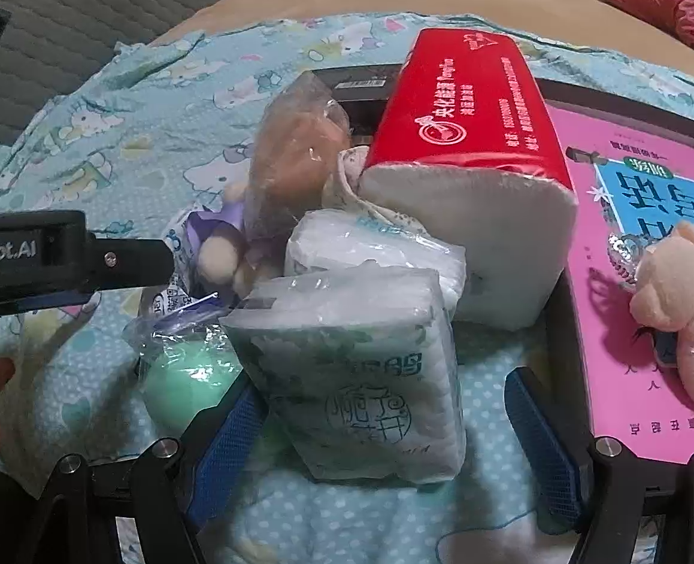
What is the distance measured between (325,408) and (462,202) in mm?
75

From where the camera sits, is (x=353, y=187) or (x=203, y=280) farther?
(x=203, y=280)

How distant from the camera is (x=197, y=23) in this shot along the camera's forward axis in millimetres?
649

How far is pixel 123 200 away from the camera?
259 millimetres

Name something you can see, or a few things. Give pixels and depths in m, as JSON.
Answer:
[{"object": "green-printed tissue pack", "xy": [362, 379], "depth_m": 0.091}, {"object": "pink bear", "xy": [691, 319], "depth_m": 0.109}, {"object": "bagged green ball", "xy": [188, 391], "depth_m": 0.119}, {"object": "pink book", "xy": [667, 175], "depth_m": 0.202}, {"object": "red tissue pack", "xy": [470, 121], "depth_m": 0.119}]

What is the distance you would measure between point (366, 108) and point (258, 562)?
8.99 inches

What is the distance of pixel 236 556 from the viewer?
0.12 meters

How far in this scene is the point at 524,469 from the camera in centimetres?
12.2

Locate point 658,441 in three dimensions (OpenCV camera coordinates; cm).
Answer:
(13.2, 7.2, 10.7)

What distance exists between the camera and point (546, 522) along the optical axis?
0.10 m

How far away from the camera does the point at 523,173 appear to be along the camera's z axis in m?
0.10

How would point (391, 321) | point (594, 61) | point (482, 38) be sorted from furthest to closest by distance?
1. point (594, 61)
2. point (482, 38)
3. point (391, 321)

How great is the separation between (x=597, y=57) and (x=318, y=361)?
568 millimetres

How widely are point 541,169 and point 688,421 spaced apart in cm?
14.1

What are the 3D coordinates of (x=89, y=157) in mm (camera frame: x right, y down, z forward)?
(-295, -134, 325)

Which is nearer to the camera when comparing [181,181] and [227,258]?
[227,258]

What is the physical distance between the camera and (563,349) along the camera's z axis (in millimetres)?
131

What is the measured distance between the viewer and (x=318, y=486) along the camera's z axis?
0.13 m
